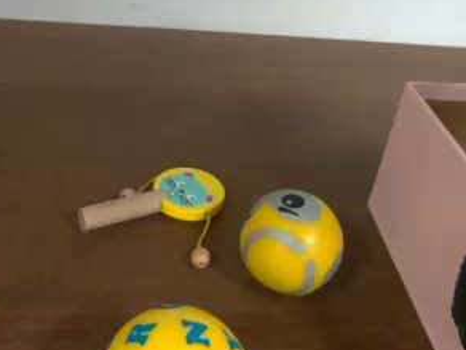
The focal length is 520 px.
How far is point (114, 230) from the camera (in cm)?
33.2
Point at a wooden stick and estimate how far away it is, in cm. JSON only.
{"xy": [122, 210], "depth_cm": 33.1}
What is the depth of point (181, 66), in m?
0.536
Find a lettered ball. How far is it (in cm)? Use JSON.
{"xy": [292, 235], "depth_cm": 27.3}
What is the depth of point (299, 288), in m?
0.279
